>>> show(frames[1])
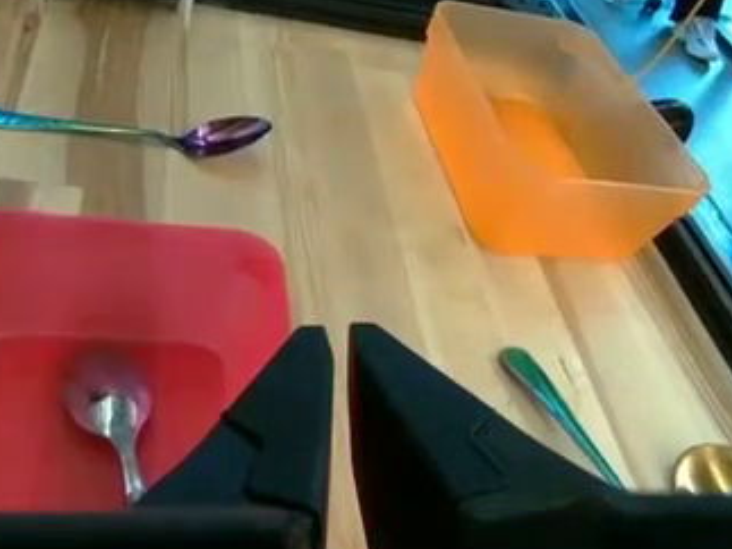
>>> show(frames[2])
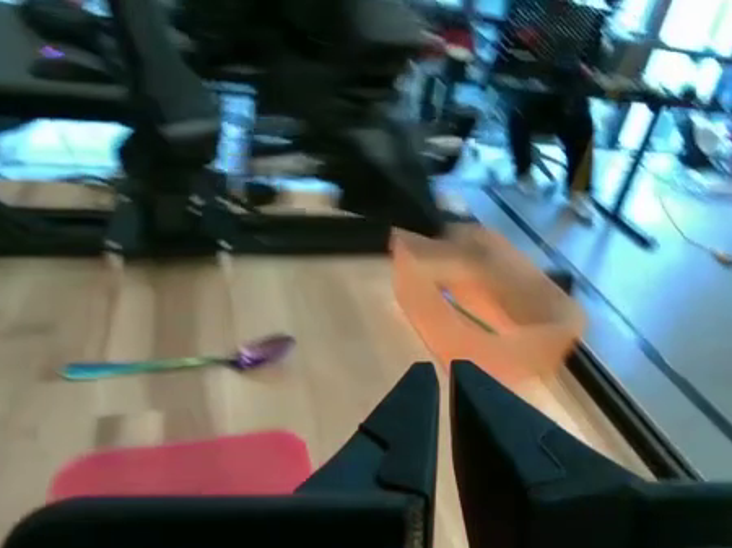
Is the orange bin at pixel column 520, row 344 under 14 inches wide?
yes
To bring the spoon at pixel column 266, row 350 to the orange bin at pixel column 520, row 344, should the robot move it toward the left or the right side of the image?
right
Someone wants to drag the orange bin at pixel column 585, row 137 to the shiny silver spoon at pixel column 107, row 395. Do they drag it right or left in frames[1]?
left
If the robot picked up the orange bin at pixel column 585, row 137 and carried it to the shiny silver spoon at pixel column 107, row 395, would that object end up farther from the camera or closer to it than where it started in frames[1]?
closer
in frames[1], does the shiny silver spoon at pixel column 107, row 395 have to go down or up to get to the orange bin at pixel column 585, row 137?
up
